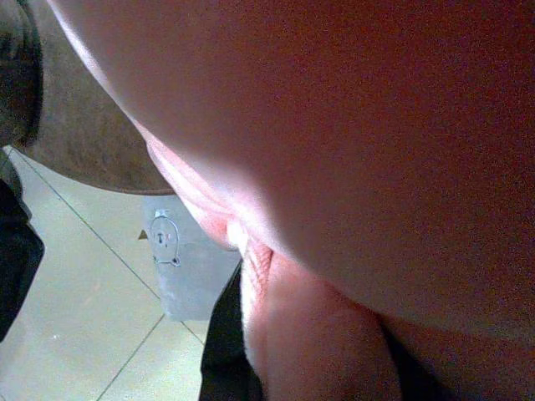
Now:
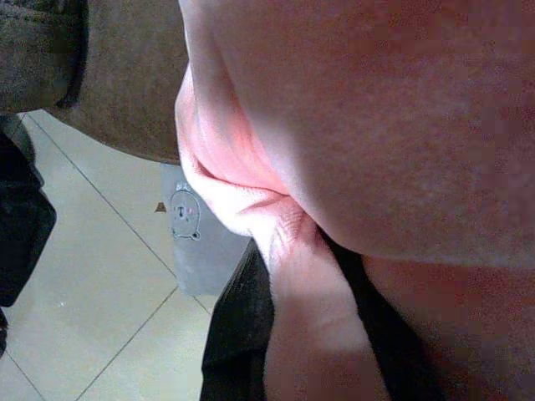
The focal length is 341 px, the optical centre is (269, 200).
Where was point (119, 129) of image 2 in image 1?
[77, 164]
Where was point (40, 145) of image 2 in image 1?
[26, 179]
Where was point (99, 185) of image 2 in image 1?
[85, 215]
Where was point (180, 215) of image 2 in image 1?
[160, 241]
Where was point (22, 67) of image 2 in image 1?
out of view
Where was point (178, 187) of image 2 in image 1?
[157, 214]
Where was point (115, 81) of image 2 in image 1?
[69, 119]
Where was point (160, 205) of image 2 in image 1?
[143, 232]
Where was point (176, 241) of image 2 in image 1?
[158, 268]
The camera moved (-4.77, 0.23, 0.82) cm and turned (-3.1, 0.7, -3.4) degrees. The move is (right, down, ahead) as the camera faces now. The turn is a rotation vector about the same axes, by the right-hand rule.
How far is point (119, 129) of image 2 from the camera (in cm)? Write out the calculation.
Match in image 1: (77, 164)
Lens distortion: small
Without the rotation = (77, 164) rotated by (3.1, -0.7, 3.4) degrees = (73, 133)
Disparity in x = 73 - 119 = -46 px
Pixels from centre = 73 - 269 = -196 px
Depth = (focal length × move right - pixels from centre × move ahead) / disparity = (341 × (-4.77) - (-196) × 0.82) / (-46) = (-1626.57 - (-160.72)) / (-46) = -1465.85 / (-46) = 31.9 cm
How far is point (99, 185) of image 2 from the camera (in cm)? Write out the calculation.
Match in image 1: (85, 215)
Lens distortion: small
Without the rotation = (85, 215) rotated by (3.1, -0.7, 3.4) degrees = (80, 185)
Disparity in x = 80 - 99 = -19 px
Pixels from centre = 80 - 269 = -189 px
Depth = (focal length × move right - pixels from centre × move ahead) / disparity = (341 × (-4.77) - (-189) × 0.82) / (-19) = (-1626.57 - (-154.98)) / (-19) = -1471.59 / (-19) = 77.5 cm
